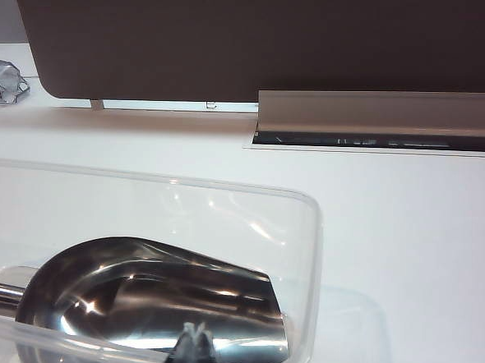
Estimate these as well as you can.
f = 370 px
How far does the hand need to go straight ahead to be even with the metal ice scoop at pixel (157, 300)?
4.6 inches ahead.

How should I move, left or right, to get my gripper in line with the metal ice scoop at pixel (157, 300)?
That's left.

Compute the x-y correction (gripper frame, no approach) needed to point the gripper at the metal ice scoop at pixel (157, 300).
Move 1.6 inches left and 4.4 inches down.

